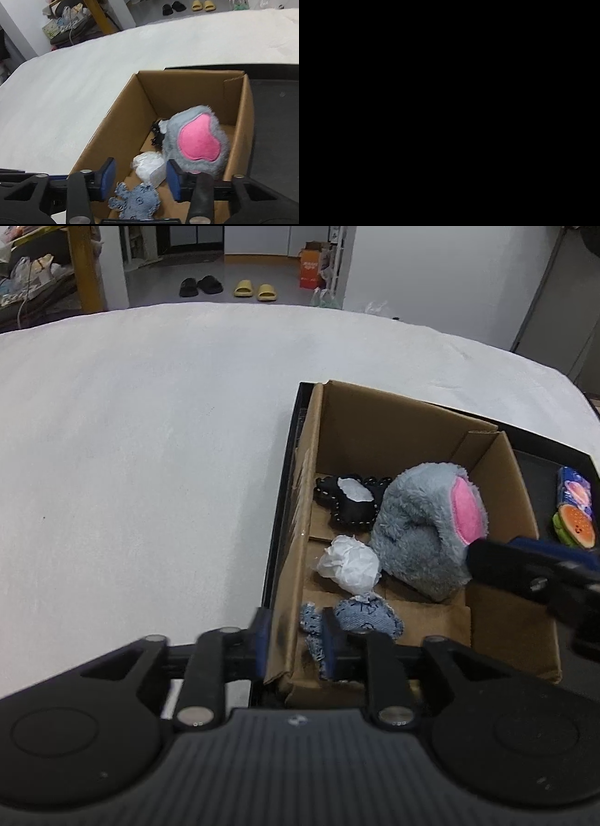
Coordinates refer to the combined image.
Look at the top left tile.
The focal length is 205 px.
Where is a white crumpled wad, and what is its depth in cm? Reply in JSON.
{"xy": [149, 168], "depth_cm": 22.6}
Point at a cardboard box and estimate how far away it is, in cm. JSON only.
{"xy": [105, 130], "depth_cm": 22.3}
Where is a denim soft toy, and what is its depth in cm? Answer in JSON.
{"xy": [138, 203], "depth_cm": 20.5}
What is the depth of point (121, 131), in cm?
24.5
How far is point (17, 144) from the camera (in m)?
0.489
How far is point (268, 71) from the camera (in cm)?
26.3
